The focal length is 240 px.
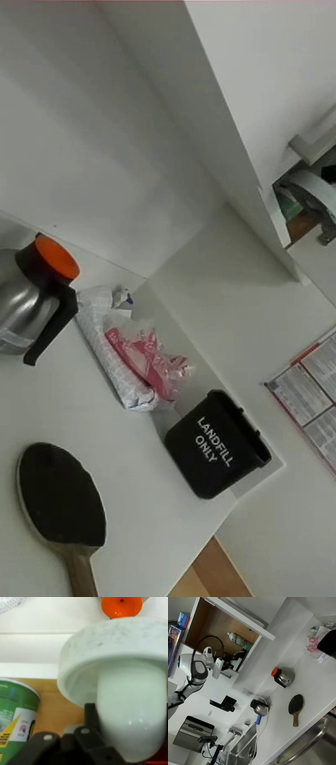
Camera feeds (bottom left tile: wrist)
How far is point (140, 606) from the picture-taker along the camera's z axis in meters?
0.552

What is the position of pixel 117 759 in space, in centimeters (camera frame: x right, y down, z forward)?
(1.3, 3.1, 9.4)

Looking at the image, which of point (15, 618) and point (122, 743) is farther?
point (15, 618)

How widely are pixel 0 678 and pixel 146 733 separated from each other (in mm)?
175

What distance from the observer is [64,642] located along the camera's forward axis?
689 mm

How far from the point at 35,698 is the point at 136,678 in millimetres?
152

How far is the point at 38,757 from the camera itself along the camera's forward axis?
0.101 metres

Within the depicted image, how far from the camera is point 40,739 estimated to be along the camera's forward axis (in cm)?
11.4

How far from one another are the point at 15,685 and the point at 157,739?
16.3cm

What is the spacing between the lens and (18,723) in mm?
239

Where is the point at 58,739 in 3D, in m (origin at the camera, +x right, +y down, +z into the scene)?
(-0.012, 0.028, 0.116)

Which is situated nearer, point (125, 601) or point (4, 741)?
point (4, 741)

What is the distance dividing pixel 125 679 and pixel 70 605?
0.647 metres

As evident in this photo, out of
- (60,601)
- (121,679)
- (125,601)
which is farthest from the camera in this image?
(60,601)

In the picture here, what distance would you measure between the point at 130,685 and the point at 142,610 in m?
0.608

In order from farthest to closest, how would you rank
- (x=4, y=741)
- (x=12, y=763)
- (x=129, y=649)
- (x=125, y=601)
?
(x=125, y=601) → (x=4, y=741) → (x=129, y=649) → (x=12, y=763)

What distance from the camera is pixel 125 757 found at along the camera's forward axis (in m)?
0.146

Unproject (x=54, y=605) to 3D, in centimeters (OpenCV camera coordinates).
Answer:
(-9.1, -23.1, 75.6)

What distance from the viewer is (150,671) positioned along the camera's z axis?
0.147 metres

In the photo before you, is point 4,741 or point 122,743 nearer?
point 122,743

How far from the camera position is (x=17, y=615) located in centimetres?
75.2

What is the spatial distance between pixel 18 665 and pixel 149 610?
0.538m

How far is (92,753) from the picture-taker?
3.84 inches
